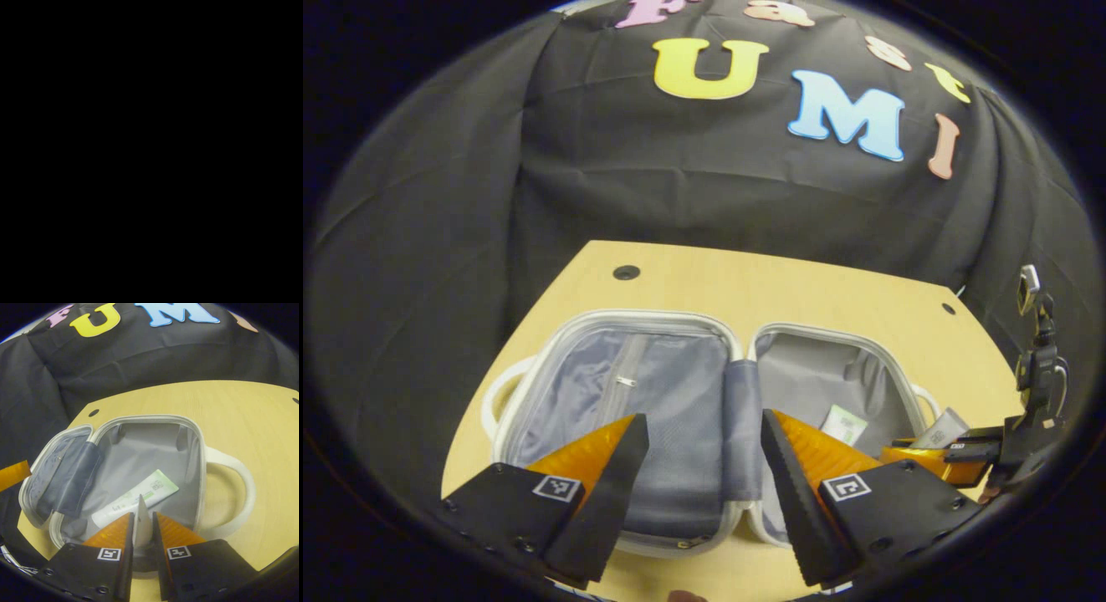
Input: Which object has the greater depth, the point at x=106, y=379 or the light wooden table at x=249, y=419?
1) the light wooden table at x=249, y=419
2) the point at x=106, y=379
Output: 2)
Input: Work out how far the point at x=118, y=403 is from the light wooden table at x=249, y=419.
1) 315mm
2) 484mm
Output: 2)
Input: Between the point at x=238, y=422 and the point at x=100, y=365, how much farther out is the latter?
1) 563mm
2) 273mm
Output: 2)
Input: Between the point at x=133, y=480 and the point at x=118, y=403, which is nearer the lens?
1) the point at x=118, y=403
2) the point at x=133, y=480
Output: 2)
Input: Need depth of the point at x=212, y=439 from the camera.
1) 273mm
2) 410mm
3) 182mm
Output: 1)
